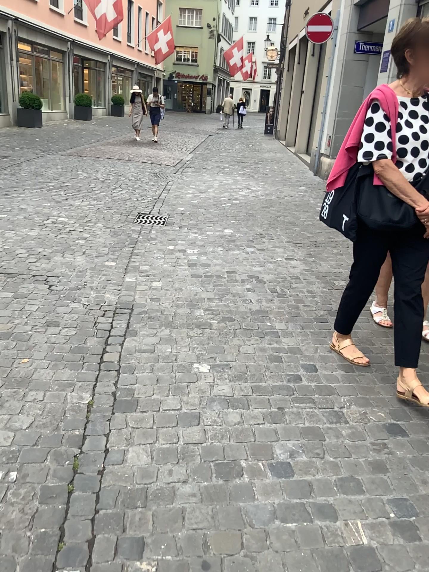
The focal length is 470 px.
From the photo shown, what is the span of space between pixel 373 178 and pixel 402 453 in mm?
1193

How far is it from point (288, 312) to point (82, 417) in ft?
5.47

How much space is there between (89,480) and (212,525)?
480 millimetres

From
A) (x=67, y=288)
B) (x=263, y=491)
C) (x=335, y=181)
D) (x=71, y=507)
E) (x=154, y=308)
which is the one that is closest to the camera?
(x=71, y=507)

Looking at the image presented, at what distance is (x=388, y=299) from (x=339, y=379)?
718mm

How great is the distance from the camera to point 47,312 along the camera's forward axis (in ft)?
10.0

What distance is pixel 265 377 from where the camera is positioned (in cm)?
247

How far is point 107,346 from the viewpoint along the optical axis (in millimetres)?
2701

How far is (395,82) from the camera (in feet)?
7.20

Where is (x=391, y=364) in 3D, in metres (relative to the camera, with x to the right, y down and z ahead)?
(0.98, 0.46, 2.61)

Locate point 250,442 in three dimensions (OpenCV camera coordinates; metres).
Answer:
(0.15, 0.68, 1.98)

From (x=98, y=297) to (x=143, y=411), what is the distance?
4.62 feet

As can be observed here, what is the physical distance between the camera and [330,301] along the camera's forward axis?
11.5 ft

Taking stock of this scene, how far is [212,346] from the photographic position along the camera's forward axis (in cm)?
277

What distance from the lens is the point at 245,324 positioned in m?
3.08

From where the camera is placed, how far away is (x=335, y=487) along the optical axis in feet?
5.79

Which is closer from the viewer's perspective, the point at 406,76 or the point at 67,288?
the point at 406,76

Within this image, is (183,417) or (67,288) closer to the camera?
(183,417)

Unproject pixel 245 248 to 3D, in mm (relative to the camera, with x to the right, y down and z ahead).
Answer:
(315, -311, 4652)

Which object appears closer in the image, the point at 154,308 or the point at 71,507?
the point at 71,507

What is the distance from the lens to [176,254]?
4.38m

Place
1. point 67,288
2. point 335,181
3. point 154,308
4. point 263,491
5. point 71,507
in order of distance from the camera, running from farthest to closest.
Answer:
point 67,288
point 154,308
point 335,181
point 263,491
point 71,507

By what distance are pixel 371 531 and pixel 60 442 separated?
1.20 m
